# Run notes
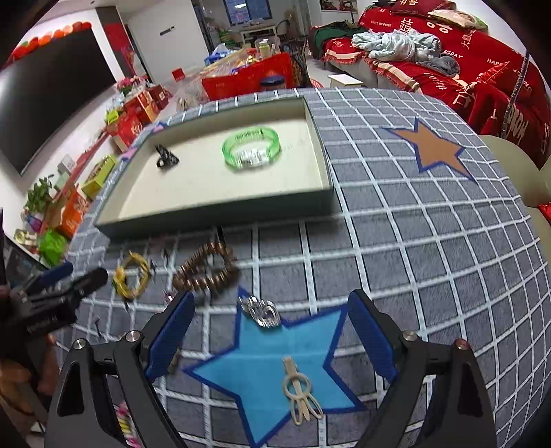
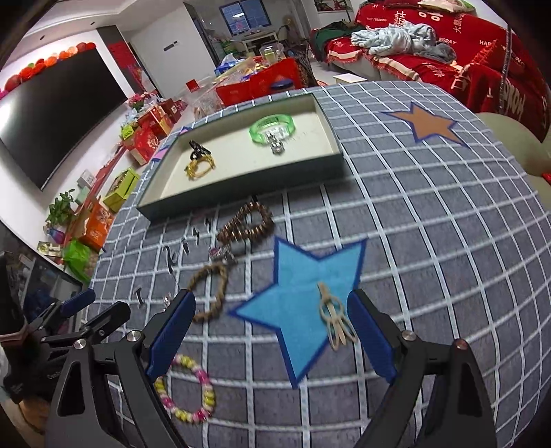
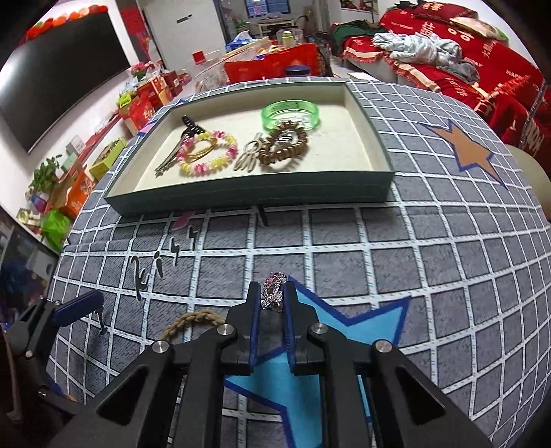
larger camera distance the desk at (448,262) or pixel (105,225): Pixel (105,225)
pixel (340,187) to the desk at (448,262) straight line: 4.3in
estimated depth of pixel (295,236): 6.2in
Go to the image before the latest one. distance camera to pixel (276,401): 4.9in
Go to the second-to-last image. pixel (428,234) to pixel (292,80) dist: 30.2in
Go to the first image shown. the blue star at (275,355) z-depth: 5.4in
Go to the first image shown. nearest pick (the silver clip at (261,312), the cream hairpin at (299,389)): The cream hairpin
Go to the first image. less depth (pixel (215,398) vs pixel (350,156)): Pixel (215,398)
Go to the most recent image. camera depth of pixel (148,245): 7.1in
